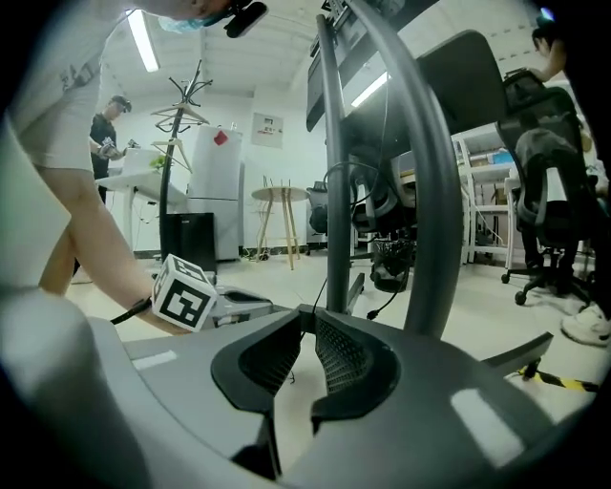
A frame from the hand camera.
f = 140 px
The surface at column 214, row 291 is at a depth of sixteen centimetres.
Between the surface at column 191, row 207 and the surface at column 329, row 256, the one closer to the camera is the surface at column 329, row 256.
From where the picture was taken, the surface at column 242, row 213 is about one hundred seventy-nine centimetres away.
The picture puts the surface at column 398, row 299 at a depth of sixty-three centimetres.
Of the two, the surface at column 280, row 294 and the surface at column 354, row 138, the one nearest the camera is the surface at column 354, row 138.
A string stretched from the surface at column 242, row 213 to the surface at column 214, row 291 would measure one hundred eighty-four centimetres.
